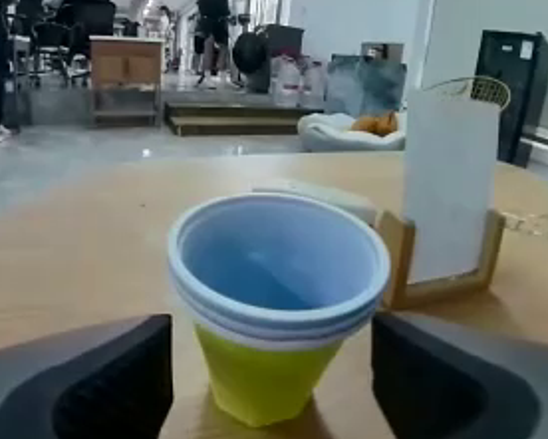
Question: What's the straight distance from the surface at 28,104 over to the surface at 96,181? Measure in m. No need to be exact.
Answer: 2.90m

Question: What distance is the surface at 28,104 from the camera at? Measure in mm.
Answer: 2146mm

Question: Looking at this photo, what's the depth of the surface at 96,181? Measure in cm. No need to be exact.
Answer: 32cm

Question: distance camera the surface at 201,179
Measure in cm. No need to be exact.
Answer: 36cm

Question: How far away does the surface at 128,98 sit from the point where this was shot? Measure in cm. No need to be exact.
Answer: 248cm

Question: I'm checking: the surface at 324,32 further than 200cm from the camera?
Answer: yes

